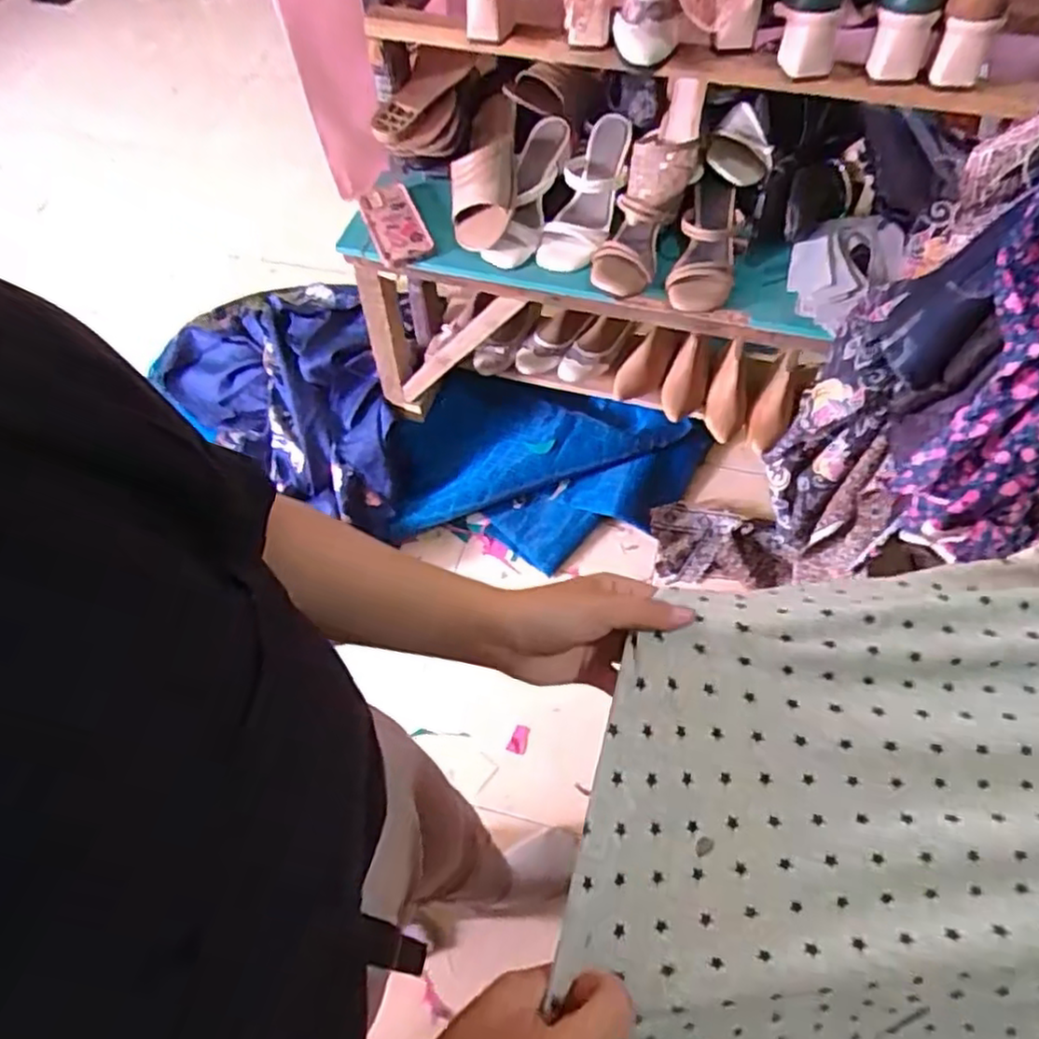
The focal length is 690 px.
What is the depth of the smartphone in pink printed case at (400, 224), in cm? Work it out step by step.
Opposite edges: (376, 185), (412, 261)
True span ≈ 12.8 cm
Apparent span = √((412 − 376)² + (261 − 185)²) = 84 px
Depth = focal length × true span ÷ apparent span = 690 × 12.8 ÷ 84 = 105.1 cm
